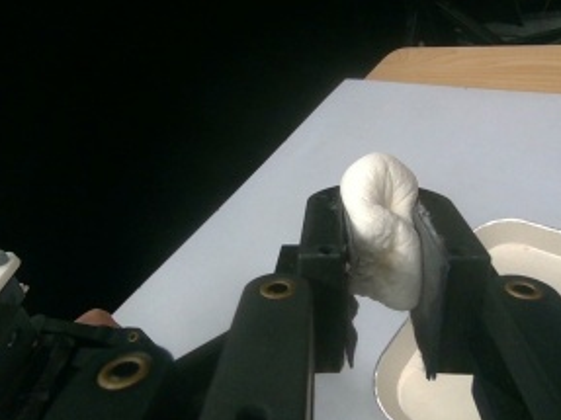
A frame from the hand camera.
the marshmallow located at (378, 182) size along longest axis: 4 cm
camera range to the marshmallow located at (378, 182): 11 cm
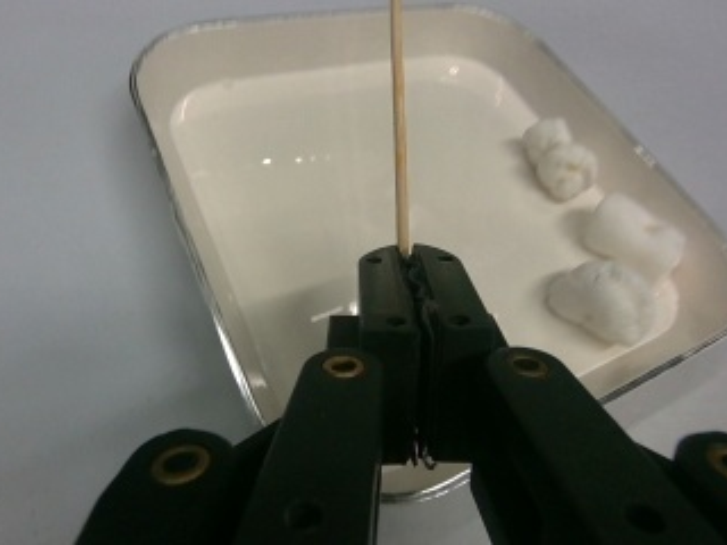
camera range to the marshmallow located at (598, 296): 14 cm
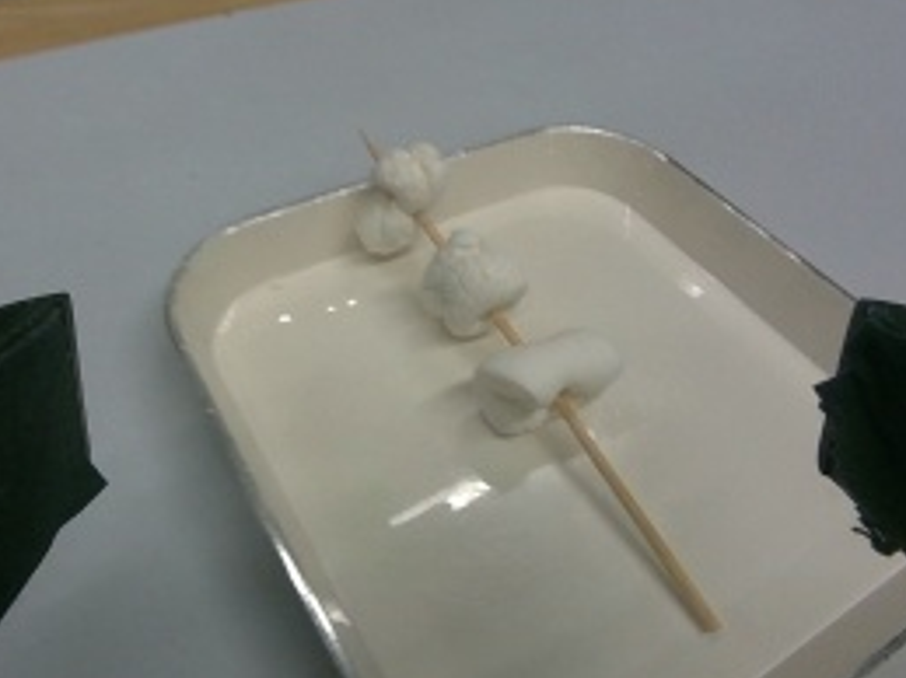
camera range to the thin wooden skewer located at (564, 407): 18 cm
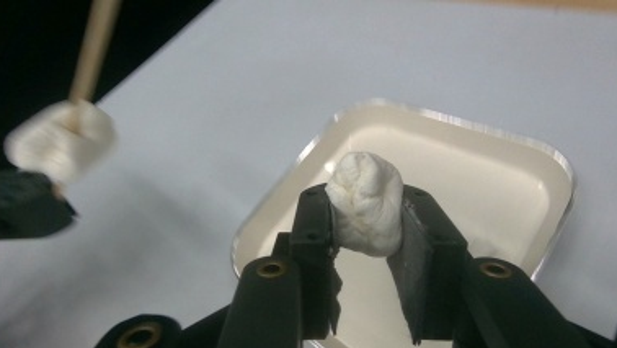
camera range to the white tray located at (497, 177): 20 cm
